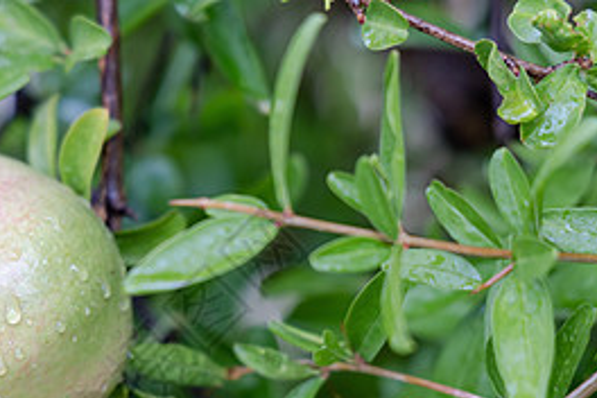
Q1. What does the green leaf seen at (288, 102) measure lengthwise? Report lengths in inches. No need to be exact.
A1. 2 inches or so.

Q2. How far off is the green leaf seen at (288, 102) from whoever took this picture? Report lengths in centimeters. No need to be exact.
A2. Close to 40 centimeters.

